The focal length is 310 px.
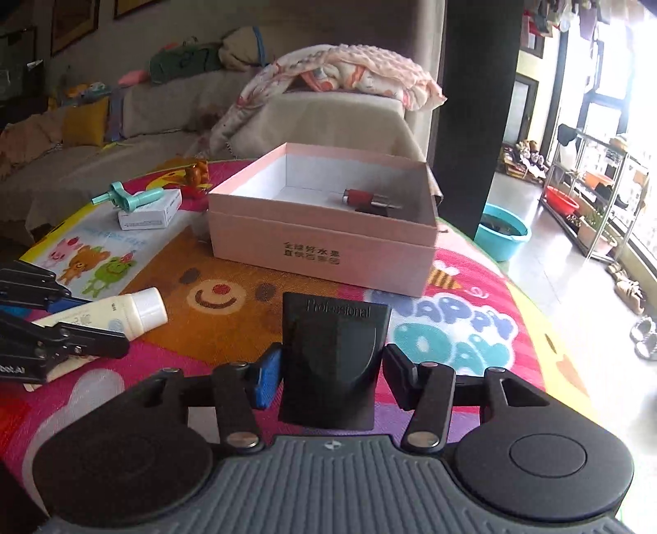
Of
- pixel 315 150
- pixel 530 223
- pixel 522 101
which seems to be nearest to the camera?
pixel 315 150

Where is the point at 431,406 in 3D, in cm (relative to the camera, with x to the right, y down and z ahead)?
(2.5, 3.2, 6.8)

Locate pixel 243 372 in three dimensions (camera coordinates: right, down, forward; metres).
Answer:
(-0.028, 0.030, 0.091)

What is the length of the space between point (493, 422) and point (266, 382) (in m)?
0.07

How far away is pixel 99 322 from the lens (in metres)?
0.15

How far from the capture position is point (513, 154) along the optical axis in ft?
9.08

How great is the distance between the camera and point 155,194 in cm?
32.6

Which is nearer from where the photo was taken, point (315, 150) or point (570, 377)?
point (570, 377)

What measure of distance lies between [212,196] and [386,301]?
17.6 cm

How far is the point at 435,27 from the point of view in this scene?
592 mm

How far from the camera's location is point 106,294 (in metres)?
0.23

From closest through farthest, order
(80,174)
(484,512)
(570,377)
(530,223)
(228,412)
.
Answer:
(484,512) → (228,412) → (570,377) → (80,174) → (530,223)

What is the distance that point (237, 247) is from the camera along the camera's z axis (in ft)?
0.89

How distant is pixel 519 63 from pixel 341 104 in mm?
3423

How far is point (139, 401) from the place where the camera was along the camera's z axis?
65mm

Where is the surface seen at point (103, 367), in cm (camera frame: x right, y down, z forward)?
(-17.0, 6.7, 17.3)

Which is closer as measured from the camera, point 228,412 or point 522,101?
point 228,412

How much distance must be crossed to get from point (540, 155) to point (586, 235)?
1.85m

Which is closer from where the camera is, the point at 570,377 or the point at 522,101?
the point at 570,377

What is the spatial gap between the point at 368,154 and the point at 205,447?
0.39 metres

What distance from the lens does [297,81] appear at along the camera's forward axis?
0.51 metres

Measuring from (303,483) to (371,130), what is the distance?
533 mm

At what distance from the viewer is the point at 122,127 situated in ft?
3.86
